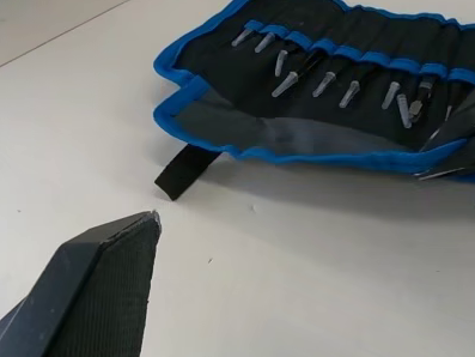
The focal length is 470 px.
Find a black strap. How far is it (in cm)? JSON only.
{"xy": [194, 159], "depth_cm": 23.0}
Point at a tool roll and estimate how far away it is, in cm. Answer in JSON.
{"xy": [292, 76], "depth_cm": 27.4}
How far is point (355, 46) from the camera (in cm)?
29.9
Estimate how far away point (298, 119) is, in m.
0.25
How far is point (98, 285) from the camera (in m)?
0.07
